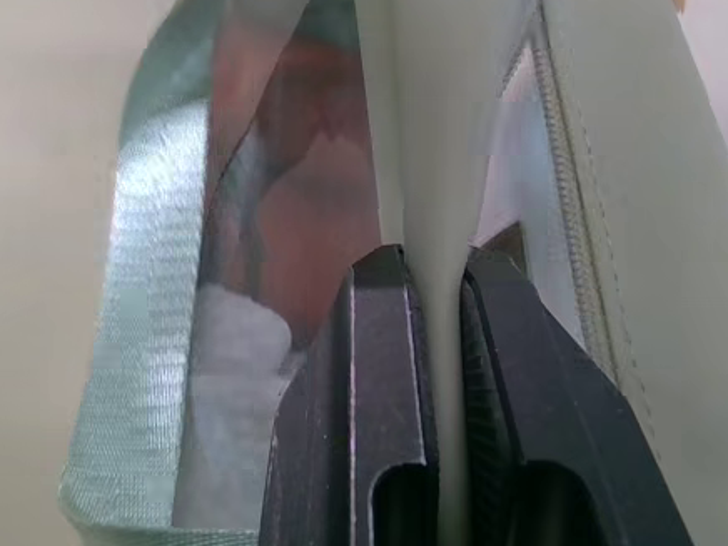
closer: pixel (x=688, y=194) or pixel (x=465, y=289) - Pixel (x=465, y=289).
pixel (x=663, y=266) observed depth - 4.0 in.
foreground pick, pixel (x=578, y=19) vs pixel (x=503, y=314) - Pixel (x=503, y=314).
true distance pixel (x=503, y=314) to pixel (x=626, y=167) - 1.9 in.
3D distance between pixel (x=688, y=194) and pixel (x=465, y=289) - 2.1 in.
